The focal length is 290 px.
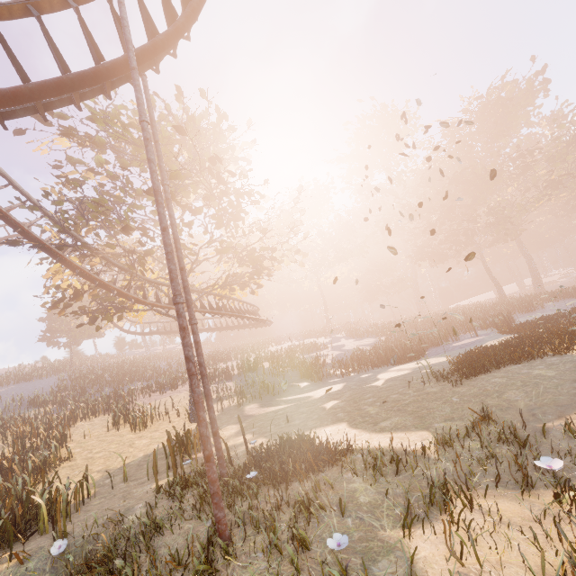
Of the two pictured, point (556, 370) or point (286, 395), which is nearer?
point (556, 370)

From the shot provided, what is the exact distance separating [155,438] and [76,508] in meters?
6.80

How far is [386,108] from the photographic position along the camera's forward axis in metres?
50.0

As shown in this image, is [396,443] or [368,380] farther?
[368,380]

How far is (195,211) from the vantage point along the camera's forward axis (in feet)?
47.4

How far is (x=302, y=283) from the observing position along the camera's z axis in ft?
191

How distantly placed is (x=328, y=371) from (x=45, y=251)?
62.3ft

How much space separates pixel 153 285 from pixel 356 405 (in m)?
12.9

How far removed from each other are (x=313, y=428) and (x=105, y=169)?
18.1 metres

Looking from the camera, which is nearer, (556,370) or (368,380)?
(556,370)

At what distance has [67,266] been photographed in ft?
46.3

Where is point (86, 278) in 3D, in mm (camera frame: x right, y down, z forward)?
(-10231, -481, 14648)

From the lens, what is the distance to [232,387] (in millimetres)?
21953

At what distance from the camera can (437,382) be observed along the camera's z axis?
34.4ft

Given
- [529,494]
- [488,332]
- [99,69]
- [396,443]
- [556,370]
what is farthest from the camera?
[488,332]

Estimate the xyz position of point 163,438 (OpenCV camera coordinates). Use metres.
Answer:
(-6.14, 7.43, 14.19)

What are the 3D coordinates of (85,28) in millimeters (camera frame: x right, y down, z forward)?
(-4738, -6089, 6754)

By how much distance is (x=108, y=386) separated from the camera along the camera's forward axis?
3219cm

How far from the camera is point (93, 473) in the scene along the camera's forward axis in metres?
11.6

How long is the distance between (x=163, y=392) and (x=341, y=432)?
802 inches

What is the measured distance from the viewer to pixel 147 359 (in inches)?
1930

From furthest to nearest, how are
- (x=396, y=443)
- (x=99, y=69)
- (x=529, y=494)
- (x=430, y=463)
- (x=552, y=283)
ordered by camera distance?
1. (x=552, y=283)
2. (x=99, y=69)
3. (x=396, y=443)
4. (x=430, y=463)
5. (x=529, y=494)

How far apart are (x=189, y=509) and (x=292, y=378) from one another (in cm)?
1643
